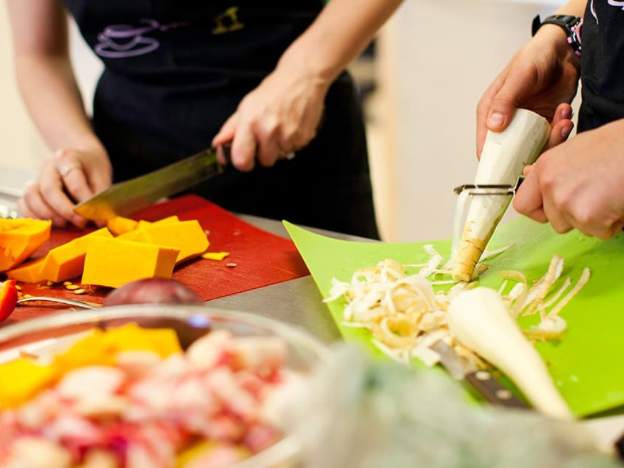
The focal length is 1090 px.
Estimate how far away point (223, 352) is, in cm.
76.2
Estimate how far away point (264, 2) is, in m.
1.491
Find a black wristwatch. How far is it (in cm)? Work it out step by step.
Position in the image: (566, 25)
Endpoints: (534, 17), (580, 35)
Apparent size = √((580 − 534)² + (35 − 17)²) = 49 px
Real size ≈ 5.5 cm
Distance from the camera = focal length × real size / apparent size = 1090 × 5.5 / 49 = 122.3 cm
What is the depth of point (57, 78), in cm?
161.9
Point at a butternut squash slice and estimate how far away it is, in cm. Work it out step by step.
Position in the image: (126, 261)
Endpoints: (85, 264), (177, 256)
Apparent size = √((177 − 85)² + (264 − 256)²) = 92 px
Real size ≈ 9.5 cm
Distance from the camera = focal length × real size / apparent size = 1090 × 9.5 / 92 = 112.6 cm
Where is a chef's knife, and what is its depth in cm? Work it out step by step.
Position in the image: (152, 186)
Endpoints: (78, 214), (228, 155)
Apparent size = √((228 − 78)² + (214 − 155)²) = 161 px
Real size ≈ 19.7 cm
Distance from the camera = focal length × real size / apparent size = 1090 × 19.7 / 161 = 133.4 cm
